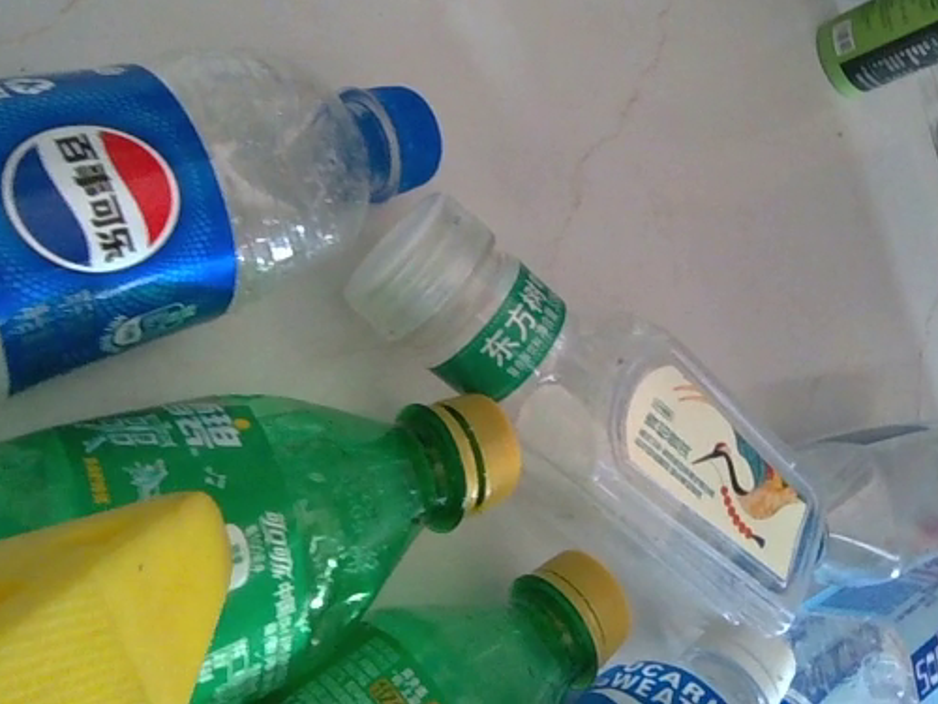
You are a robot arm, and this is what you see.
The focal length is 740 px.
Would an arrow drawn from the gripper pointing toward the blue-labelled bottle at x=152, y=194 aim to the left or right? Left.
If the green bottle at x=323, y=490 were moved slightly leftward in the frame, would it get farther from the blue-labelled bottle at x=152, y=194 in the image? No.
